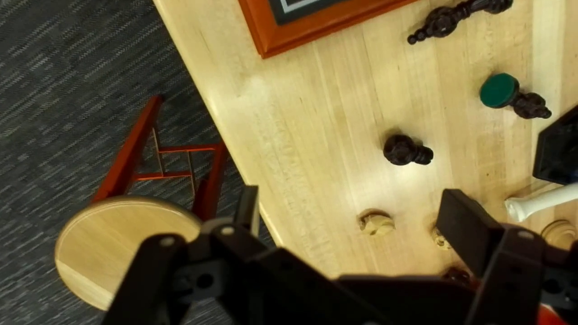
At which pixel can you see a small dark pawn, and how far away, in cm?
(404, 149), 27 centimeters
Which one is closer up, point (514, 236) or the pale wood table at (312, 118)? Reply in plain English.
Of point (514, 236) and the pale wood table at (312, 118), the camera is closer to point (514, 236).
